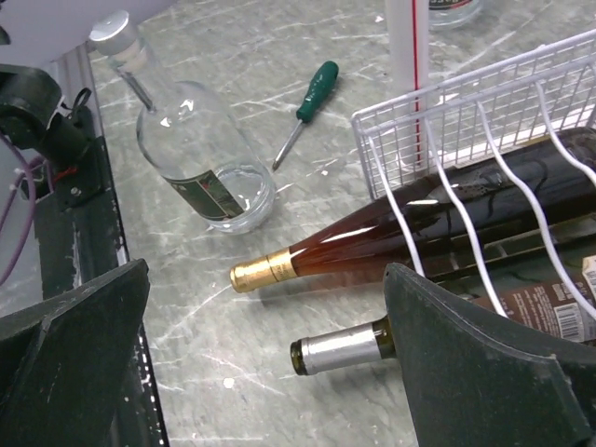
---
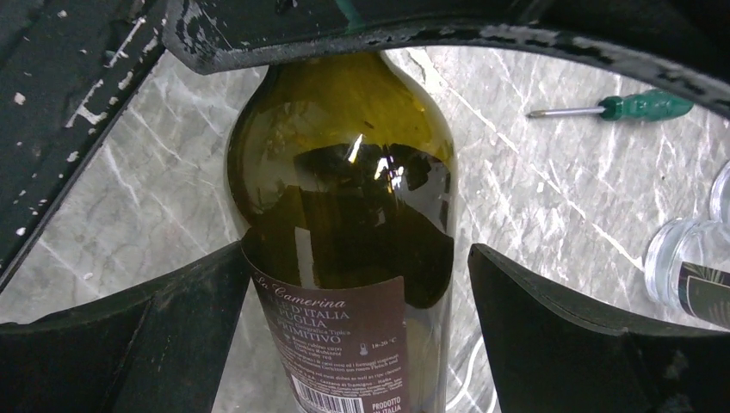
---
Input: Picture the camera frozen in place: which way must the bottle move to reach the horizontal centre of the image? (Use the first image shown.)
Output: Right.
